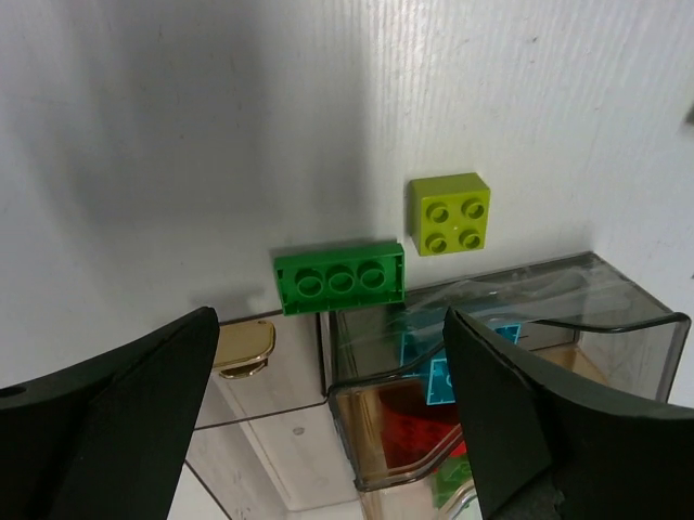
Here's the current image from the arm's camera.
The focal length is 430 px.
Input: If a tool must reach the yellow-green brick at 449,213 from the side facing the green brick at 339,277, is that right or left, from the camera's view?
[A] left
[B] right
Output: A
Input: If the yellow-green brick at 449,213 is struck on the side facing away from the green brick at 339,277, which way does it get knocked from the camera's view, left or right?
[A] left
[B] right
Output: A
